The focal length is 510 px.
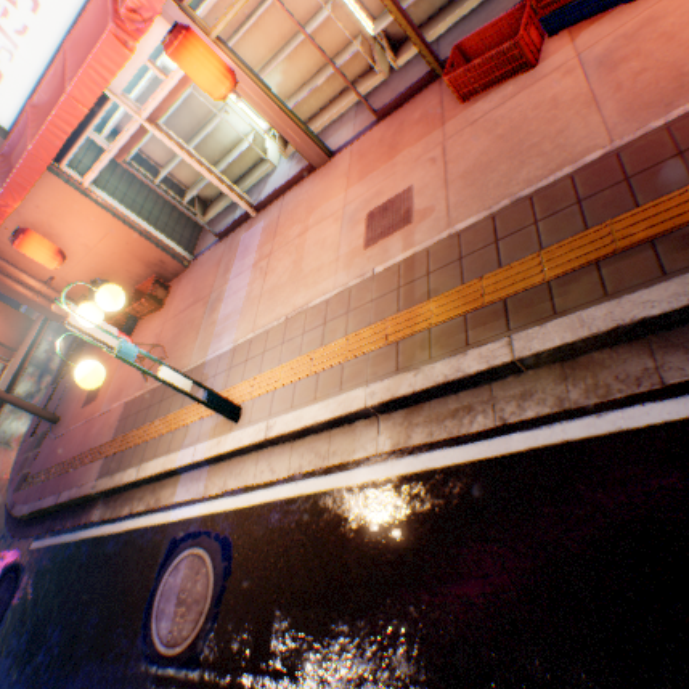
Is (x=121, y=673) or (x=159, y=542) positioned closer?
(x=121, y=673)

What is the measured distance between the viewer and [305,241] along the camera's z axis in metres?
7.22

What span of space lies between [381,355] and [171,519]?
11.7 feet

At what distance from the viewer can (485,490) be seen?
3845 mm

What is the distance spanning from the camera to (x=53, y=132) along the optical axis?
6623 millimetres

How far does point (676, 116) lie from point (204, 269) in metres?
7.42

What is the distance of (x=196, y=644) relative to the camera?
4.93 m

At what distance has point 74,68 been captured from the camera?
6.20 metres

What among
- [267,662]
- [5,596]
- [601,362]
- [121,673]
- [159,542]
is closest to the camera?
[601,362]

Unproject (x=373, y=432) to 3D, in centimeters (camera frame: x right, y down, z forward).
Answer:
(24, 81, 481)

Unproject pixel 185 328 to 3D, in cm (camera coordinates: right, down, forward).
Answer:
(-278, -28, 864)

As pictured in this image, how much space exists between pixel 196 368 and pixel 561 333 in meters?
5.28

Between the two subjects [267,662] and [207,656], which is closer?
[267,662]

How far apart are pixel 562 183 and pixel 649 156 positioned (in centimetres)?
62

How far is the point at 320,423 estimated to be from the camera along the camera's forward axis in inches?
201

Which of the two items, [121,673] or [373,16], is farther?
[373,16]

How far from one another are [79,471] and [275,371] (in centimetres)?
500

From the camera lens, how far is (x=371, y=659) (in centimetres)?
375

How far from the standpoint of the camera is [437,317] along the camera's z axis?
4729mm

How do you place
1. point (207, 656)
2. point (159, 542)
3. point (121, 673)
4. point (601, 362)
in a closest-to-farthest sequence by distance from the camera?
1. point (601, 362)
2. point (207, 656)
3. point (121, 673)
4. point (159, 542)

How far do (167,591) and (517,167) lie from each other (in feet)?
18.9

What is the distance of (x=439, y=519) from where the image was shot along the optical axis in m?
3.96

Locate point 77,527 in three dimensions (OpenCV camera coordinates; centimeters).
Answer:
(-437, 299, 802)
